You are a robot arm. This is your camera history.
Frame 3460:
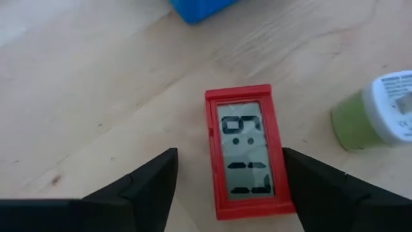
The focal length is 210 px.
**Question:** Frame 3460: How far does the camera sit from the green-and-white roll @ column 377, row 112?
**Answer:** 3.3 inches.

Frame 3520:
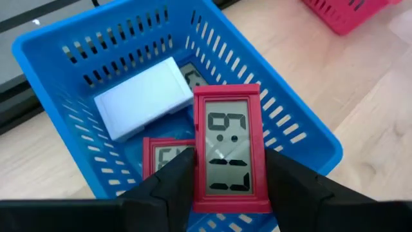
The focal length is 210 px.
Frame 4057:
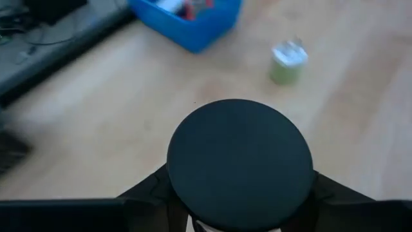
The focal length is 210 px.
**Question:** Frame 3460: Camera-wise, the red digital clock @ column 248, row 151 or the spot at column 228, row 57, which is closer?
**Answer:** The red digital clock @ column 248, row 151.

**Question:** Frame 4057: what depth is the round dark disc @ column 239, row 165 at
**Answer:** 2.7 inches.

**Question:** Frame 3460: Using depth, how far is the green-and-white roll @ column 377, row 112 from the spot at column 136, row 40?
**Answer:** 5.3 inches.

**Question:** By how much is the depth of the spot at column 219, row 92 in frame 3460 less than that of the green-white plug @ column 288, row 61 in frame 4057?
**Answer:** 4.7 inches.

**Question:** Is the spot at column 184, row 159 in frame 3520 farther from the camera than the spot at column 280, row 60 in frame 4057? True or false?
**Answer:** False.

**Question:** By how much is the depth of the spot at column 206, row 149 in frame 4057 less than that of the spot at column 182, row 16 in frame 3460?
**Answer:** 2.3 inches.

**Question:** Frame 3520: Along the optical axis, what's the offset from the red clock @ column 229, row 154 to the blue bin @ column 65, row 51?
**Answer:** 0.9 inches.

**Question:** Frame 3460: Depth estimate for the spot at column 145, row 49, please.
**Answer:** 5.2 inches.

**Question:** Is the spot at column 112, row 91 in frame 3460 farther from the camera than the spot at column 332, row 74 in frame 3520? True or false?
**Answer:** False.

